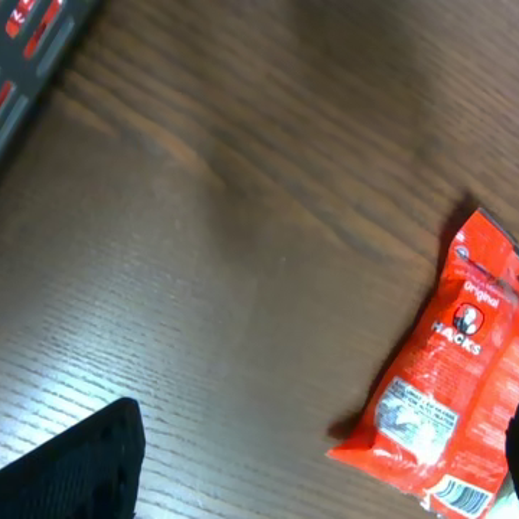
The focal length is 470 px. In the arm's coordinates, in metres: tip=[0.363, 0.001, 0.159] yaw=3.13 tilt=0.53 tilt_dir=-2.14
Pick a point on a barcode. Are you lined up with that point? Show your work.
Barcode: pixel (457, 495)
Spot straight below the gripper: (228, 316)
Error right in the image ≈ 0.128 m
Error up in the image ≈ -0.104 m
Image right, in the arm's axes = (cos(yaw), sin(yaw)) = (cos(3.13), sin(3.13)) = (-1.000, 0.012)
Image up, in the arm's axes = (-sin(yaw), cos(yaw)) = (-0.012, -1.000)
Move = error right * image right + error up * image up = 0.128 * (-1.000, 0.012) + (-0.104) * (-0.012, -1.000) = (-0.127, 0.106) m
Target = tip + move = (0.363, 0.001) + (-0.127, 0.106) = (0.236, 0.107) m
Distance to move = sqrt((-0.127)^2 + 0.106^2) = 0.165 m
Lined up (within 0.02 m)? 0.165 >= 0.02, so no
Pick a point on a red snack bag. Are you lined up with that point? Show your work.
Red snack bag: pixel (493, 339)
Spot straight below the gripper: (228, 316)
Error right in the image ≈ 0.143 m
Error up in the image ≈ -0.012 m
Image right, in the arm's axes = (cos(yaw), sin(yaw)) = (cos(3.13), sin(3.13)) = (-1.000, 0.012)
Image up, in the arm's axes = (-sin(yaw), cos(yaw)) = (-0.012, -1.000)
Move = error right * image right + error up * image up = 0.143 * (-1.000, 0.012) + (-0.012) * (-0.012, -1.000) = (-0.143, 0.014) m
Target = tip + move = (0.363, 0.001) + (-0.143, 0.014) = (0.220, 0.015) m
Distance to move = sqrt((-0.143)^2 + 0.014^2) = 0.144 m
Lined up (within 0.02 m)? 0.144 >= 0.02, so no
